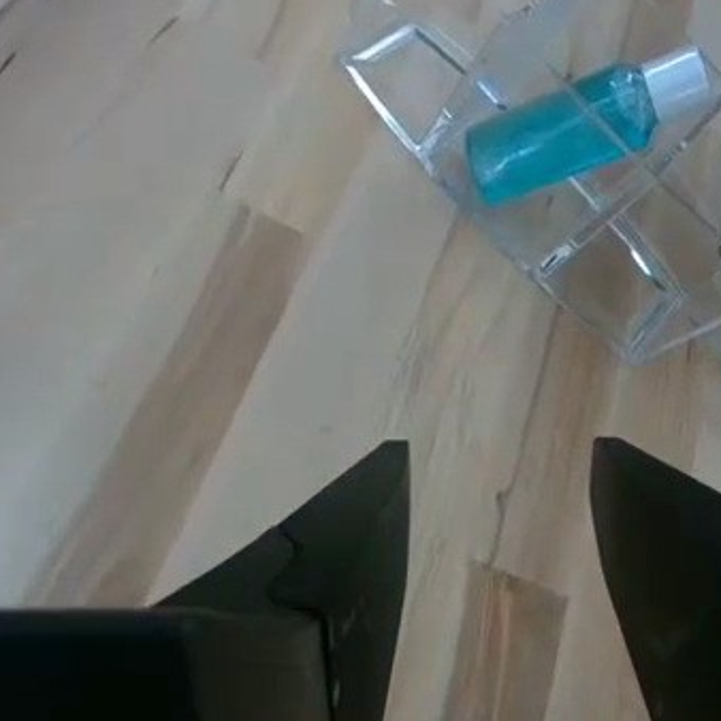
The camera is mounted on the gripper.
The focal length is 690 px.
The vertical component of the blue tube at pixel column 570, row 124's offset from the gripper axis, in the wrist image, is 0.05 meters up.
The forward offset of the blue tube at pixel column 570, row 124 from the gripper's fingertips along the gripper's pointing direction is 0.16 meters.
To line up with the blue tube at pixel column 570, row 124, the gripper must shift right.
